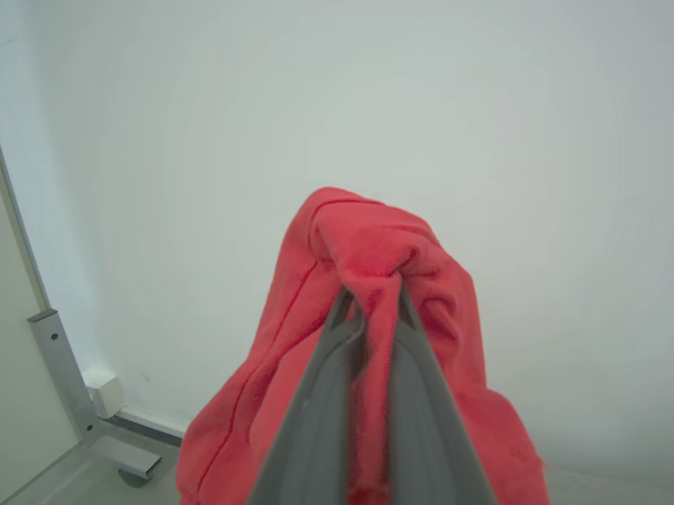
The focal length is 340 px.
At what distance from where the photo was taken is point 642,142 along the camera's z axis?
340 millimetres

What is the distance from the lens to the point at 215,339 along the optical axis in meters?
0.668

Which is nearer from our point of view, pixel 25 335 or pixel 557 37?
pixel 557 37

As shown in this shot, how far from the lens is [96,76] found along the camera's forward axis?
1.981 feet

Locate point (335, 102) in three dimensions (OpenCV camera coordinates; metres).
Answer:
(-0.002, -0.198, 0.459)

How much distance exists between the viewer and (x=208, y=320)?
2.169 ft

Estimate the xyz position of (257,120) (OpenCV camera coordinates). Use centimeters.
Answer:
(-11.4, -19.1, 50.9)

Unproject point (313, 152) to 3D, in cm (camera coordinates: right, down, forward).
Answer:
(-3.2, -14.0, 49.0)

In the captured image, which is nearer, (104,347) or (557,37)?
(557,37)

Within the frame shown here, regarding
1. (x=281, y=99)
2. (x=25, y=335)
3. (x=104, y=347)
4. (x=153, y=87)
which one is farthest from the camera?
(x=104, y=347)

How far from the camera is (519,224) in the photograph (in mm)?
410

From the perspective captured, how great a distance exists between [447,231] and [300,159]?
231 mm

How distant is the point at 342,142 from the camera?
469mm

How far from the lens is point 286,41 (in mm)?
462

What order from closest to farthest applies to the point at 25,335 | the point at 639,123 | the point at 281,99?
the point at 639,123 → the point at 281,99 → the point at 25,335

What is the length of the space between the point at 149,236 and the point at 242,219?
218 mm

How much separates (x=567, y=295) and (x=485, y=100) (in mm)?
263

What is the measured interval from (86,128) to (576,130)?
774mm

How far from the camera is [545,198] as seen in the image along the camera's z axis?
15.43 inches

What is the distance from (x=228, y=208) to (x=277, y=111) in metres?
0.176

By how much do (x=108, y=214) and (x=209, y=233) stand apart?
0.782 feet

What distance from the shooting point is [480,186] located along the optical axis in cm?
41.7

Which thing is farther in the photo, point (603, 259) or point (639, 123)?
point (603, 259)
